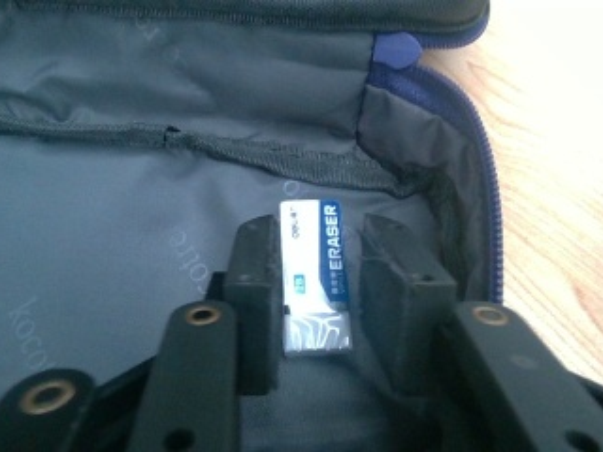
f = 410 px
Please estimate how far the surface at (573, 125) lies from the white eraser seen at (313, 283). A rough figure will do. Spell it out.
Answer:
thirteen centimetres
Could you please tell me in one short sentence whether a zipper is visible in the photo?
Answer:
Yes, a zipper is visible along the edge of the bag.
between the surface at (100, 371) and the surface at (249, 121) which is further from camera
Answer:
the surface at (249, 121)
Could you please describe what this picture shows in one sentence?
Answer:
A gripper's two dark jaws are positioned on either side of a wrapped white and blue eraser lying inside an open dark grey zippered bag on a light wooden surface.
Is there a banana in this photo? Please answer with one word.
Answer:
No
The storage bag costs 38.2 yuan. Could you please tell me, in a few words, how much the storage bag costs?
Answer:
38.2 yuan
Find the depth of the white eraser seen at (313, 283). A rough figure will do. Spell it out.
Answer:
nine centimetres
